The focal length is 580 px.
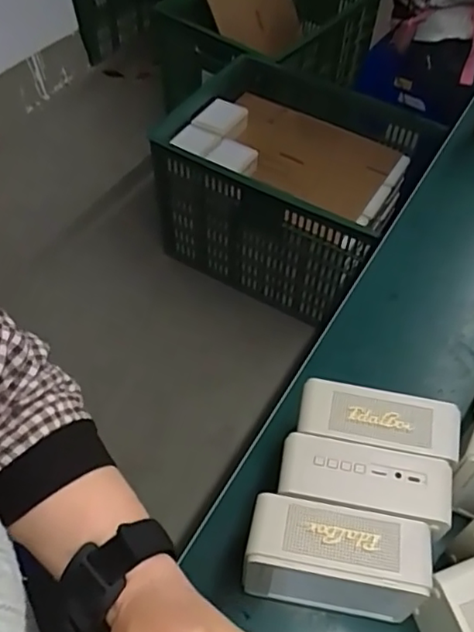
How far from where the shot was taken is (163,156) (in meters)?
1.476

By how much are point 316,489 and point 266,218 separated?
104.2cm

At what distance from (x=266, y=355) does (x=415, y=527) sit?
118.6cm

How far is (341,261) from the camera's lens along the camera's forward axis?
4.655ft

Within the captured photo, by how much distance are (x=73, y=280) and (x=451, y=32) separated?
4.461 feet

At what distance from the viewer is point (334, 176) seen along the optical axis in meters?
1.532

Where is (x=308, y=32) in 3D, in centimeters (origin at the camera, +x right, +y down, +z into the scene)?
(30.6, -120.7, 248.9)

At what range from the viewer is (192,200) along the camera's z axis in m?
1.556

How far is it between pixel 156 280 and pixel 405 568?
5.166 feet

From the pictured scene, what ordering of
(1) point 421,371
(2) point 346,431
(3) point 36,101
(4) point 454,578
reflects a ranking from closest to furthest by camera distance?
(4) point 454,578 < (2) point 346,431 < (1) point 421,371 < (3) point 36,101

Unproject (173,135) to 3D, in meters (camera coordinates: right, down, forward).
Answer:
(-0.167, -0.475, 1.546)

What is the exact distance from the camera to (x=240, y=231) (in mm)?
1524

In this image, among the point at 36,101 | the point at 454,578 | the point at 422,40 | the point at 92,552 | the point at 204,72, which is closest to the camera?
the point at 92,552

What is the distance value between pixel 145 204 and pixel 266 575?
5.183 ft

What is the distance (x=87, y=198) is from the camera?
2040mm

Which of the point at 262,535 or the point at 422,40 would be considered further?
the point at 422,40

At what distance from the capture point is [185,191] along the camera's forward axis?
5.090 feet

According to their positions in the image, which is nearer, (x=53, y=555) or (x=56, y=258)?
(x=53, y=555)

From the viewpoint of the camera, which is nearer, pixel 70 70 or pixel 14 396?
pixel 14 396

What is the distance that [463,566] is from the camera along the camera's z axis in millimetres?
428

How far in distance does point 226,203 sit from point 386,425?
107.7 centimetres

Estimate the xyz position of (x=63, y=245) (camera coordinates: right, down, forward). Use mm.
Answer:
(-599, -243, 2050)

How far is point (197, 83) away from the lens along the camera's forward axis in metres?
1.949
